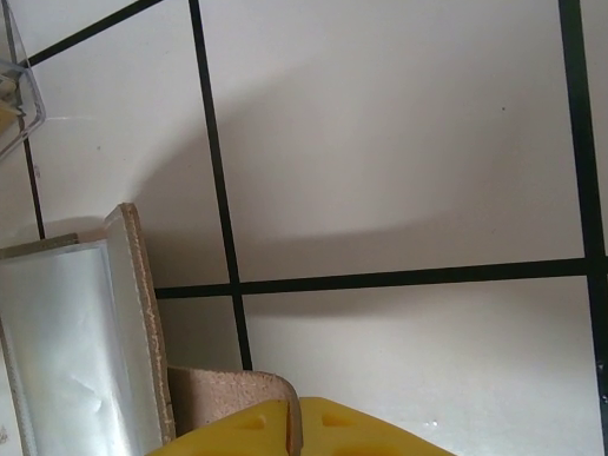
The range from the camera to the point at (x=508, y=370) is 11.5 centimetres.
The camera sees the point at (x=577, y=433) at a depth of 10.9 centimetres.
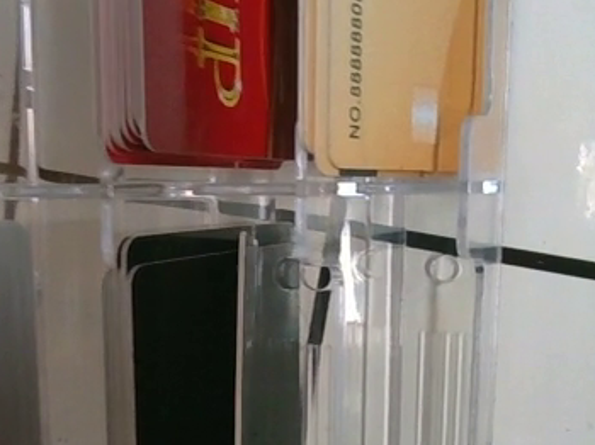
The range from the camera to the point at (x=181, y=411) is 9.7 centimetres.
The camera sees the point at (x=398, y=95) at a depth of 12.5 centimetres.
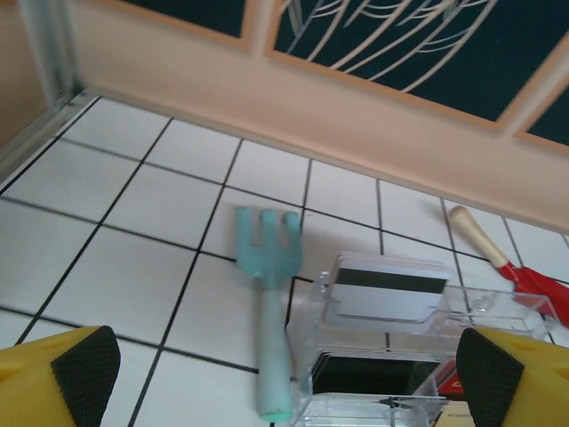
The range from the camera to the point at (x=24, y=270) is 29.4 centimetres.
The camera sees the point at (x=468, y=361) at a depth of 8.8 centimetres.
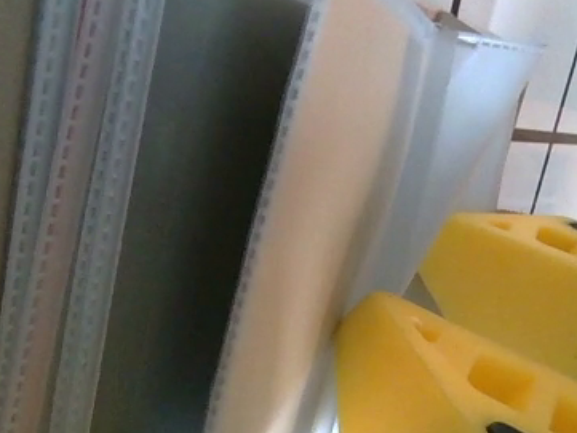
The range from the camera to the point at (x=285, y=19) is 9.1 centimetres.
The camera sees the point at (x=26, y=302) at a depth of 6.9 centimetres.
